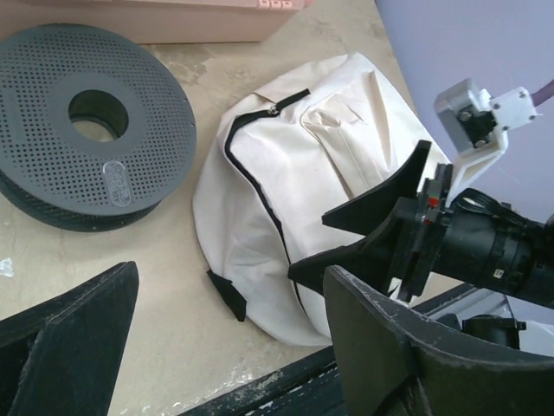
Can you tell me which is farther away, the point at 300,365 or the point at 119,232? point at 300,365
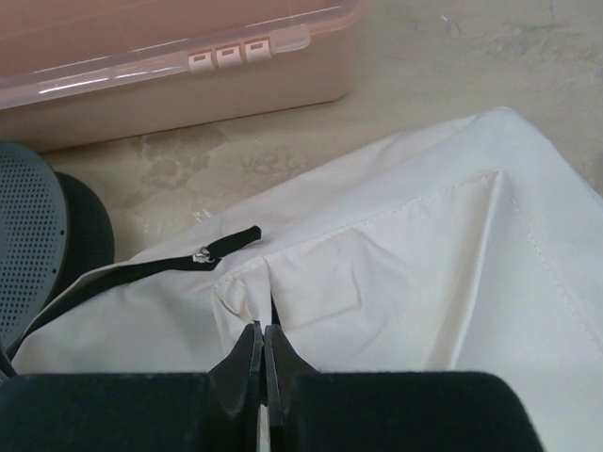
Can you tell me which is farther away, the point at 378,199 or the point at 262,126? point at 262,126
